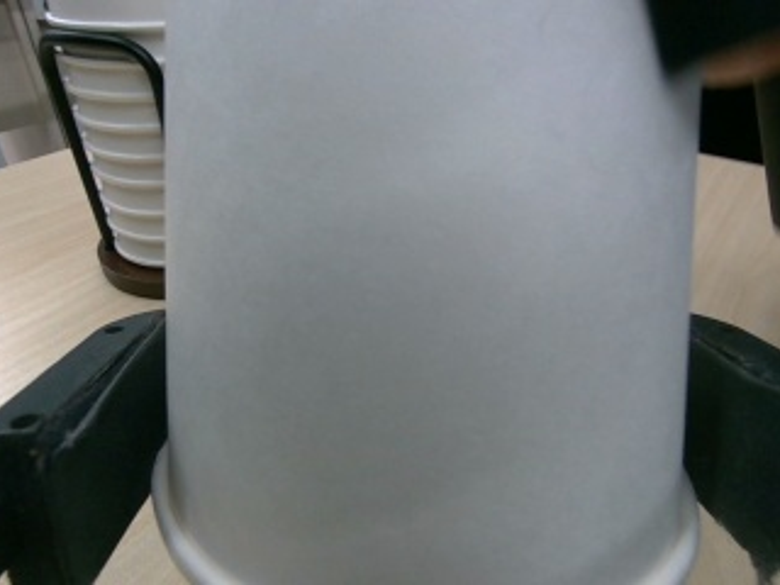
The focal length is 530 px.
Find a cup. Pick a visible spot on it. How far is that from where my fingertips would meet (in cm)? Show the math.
Where the fingertips would meet: at (410, 328), depth ≈ 11.4 cm
Cup: at (422, 281), depth ≈ 5.3 cm
Ahead = object depth - fingertip depth = 5.3 - 11.4 = -6.1 cm
Right of the fingertips ≈ -0.4 cm
Down from the fingertips ≈ -0.9 cm
Total distance = sqrt(ahead^2 + right^2 + down^2) = sqrt((-6.1)^2 + (-0.4)^2 + (-0.9)^2) = 6.2 cm
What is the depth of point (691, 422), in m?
0.079
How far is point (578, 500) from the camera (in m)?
0.061
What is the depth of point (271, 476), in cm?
6.2
